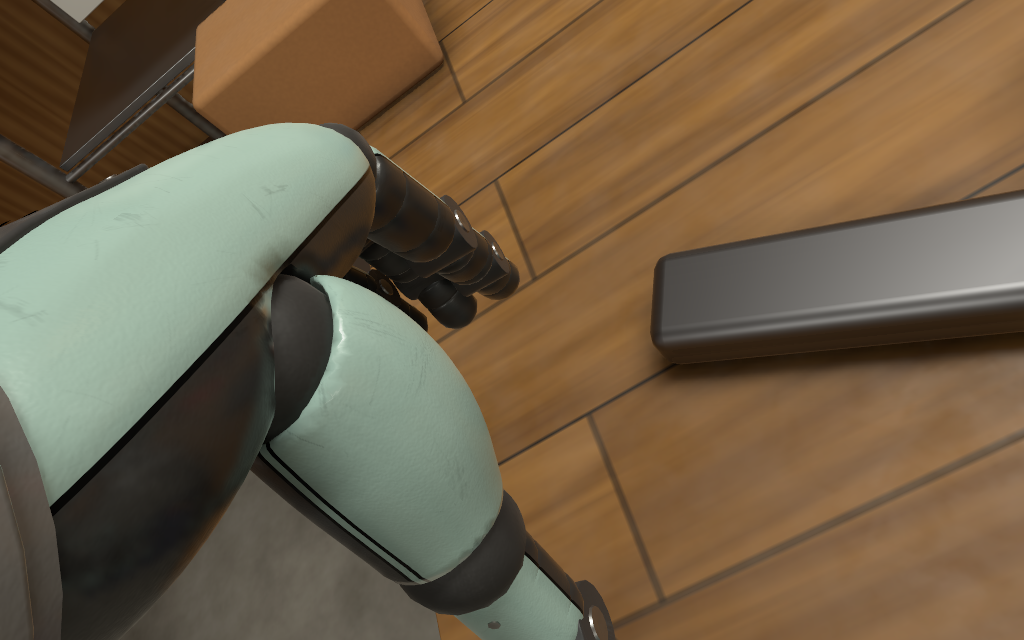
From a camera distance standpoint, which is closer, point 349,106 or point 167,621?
point 349,106

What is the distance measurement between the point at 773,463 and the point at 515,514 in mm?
323

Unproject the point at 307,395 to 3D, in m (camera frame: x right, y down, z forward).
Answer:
(-0.025, 0.009, 0.087)

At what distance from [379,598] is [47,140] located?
7.483ft

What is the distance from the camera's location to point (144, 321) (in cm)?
6.7

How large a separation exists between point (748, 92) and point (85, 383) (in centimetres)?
54.8

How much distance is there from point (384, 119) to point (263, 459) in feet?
2.48

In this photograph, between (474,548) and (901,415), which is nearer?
(474,548)

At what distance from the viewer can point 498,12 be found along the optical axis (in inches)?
30.34

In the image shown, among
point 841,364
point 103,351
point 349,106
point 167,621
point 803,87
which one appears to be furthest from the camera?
point 167,621

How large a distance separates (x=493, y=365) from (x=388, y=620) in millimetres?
1082

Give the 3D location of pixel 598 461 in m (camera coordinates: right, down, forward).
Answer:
(0.056, 0.091, 0.459)

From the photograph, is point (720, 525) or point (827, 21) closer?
point (720, 525)

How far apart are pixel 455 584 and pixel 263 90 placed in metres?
0.74

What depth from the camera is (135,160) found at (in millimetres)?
2827

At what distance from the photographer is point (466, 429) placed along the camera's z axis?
0.10 meters

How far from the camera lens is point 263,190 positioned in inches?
3.75

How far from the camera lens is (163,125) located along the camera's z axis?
2750 millimetres

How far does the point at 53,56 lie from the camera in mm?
2465

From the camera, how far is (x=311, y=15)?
702mm

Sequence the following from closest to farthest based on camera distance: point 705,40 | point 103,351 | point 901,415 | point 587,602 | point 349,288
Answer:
point 103,351
point 349,288
point 587,602
point 901,415
point 705,40

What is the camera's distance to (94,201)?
0.08 m

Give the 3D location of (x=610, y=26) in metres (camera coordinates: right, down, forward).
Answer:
(0.091, -0.271, 0.657)
